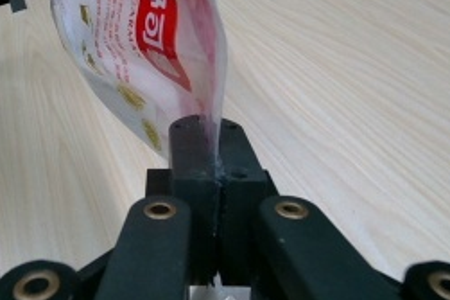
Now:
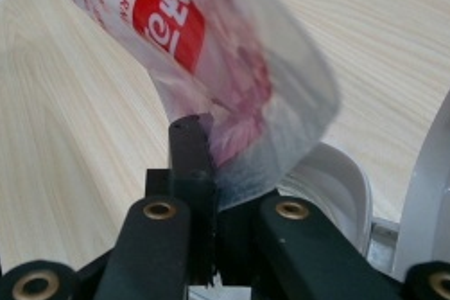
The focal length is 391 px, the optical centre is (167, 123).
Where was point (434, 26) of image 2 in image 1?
out of view
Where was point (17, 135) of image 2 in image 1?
[28, 164]
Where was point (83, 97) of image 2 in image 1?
[99, 132]
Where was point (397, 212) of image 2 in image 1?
out of view
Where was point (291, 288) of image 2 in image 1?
on the gripper
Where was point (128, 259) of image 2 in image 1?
on the gripper
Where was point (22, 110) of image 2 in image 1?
[35, 137]
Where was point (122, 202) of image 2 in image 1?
hidden
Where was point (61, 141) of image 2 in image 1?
[74, 177]
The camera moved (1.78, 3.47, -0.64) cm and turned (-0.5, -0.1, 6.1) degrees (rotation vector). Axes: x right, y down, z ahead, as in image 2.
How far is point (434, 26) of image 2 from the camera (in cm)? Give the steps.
Match in image 1: out of view, so can't triangulate
Depth ≈ 32.9 cm
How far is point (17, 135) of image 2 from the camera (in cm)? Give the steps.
Match in image 1: (28, 164)
Lens distortion: small
Corrected for the turn = (28, 164) rotated by (0.5, 0.1, -6.1) degrees = (34, 175)
Parallax in y = 175 - 135 = 40 px
Pixels from centre = 175 - 123 = 52 px
Depth = (focal length · move down - pixels from centre · move ahead) / parallax = (391 · 3.47 - 52 · (-0.64)) / 40 = (1356.77 - (-33.28)) / 40 = 1390.05 / 40 = 34.8 cm
